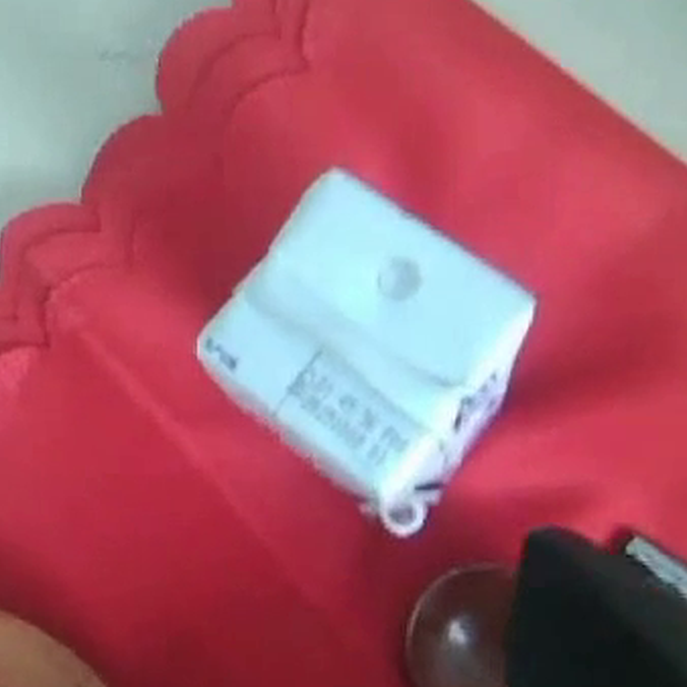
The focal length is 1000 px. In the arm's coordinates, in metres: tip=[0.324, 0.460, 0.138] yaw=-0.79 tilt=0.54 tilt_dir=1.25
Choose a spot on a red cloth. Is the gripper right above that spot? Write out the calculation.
Red cloth: at (55, 470)
Where the gripper would land: (334, 506)
Error right in the image ≈ -0.080 m
Error up in the image ≈ 0.007 m
Image right, in the arm's axes = (cos(yaw), sin(yaw)) = (cos(-0.79), sin(-0.79)) = (0.704, -0.710)
Image up, in the arm's axes = (-sin(yaw), cos(yaw)) = (0.710, 0.704)
Move = error right * image right + error up * image up = -0.080 * (0.704, -0.710) + 0.007 * (0.710, 0.704) = (-0.051, 0.062) m
Goal = tip + move = (0.324, 0.460) + (-0.051, 0.062) = (0.273, 0.522) m
Distance to move = sqrt((-0.051)^2 + 0.062^2) = 0.080 m
Lined up (within 0.02 m)? 0.080 >= 0.02, so no
